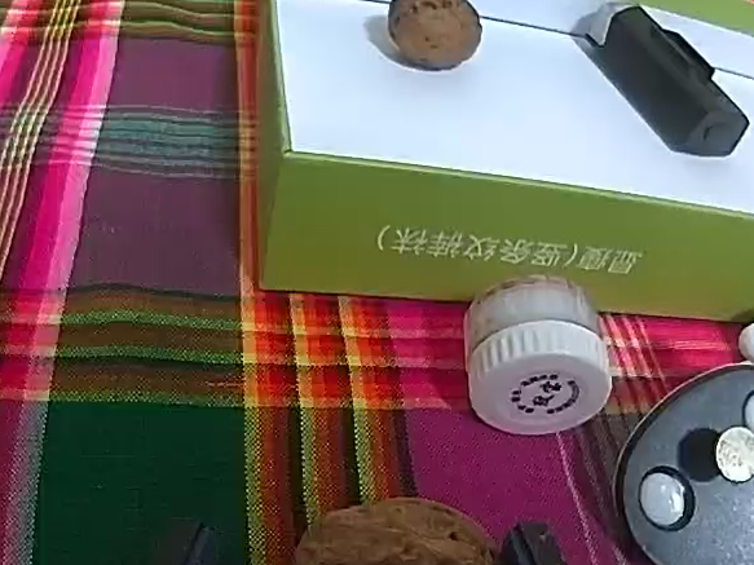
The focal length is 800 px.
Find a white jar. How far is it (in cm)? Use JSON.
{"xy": [532, 367], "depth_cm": 13.9}
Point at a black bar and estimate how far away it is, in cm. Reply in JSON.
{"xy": [669, 80], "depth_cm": 23.7}
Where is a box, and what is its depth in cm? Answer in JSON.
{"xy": [618, 238], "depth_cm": 16.1}
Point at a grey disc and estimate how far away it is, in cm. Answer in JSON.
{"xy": [726, 482], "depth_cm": 13.6}
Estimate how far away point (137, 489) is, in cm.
13.2
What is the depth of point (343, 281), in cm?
16.3
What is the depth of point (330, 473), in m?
0.142
